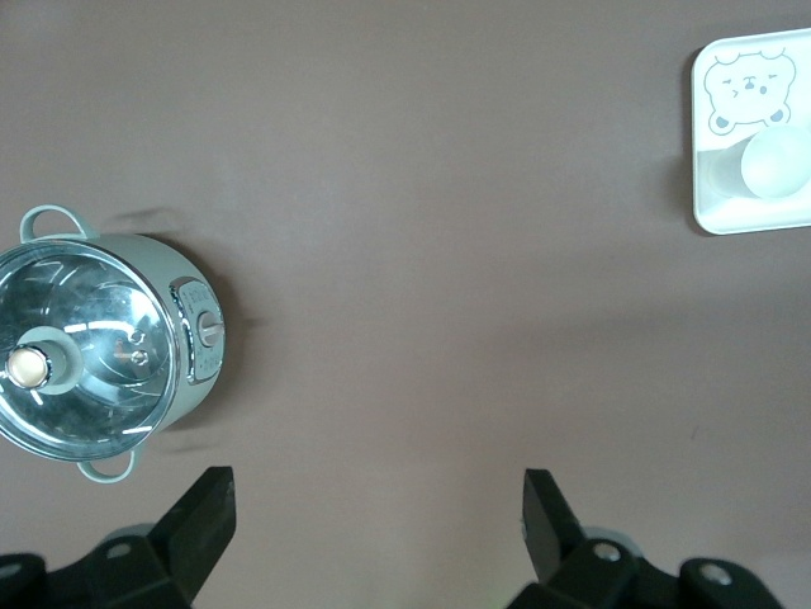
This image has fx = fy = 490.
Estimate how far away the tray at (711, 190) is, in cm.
55.8
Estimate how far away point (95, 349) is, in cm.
57.5
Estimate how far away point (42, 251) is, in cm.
51.2
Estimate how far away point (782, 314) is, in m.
0.61
